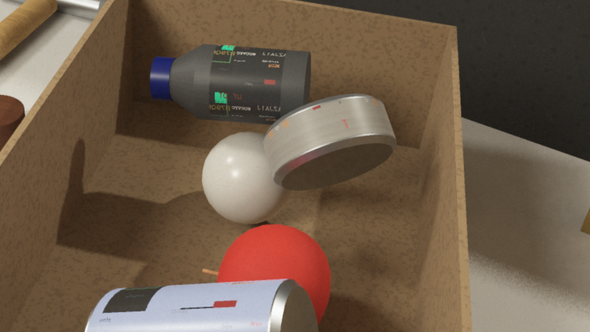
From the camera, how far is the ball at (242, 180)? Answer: ~55.5 centimetres
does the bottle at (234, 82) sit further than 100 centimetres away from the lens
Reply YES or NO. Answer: NO
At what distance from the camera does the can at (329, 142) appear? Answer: ~49.8 centimetres
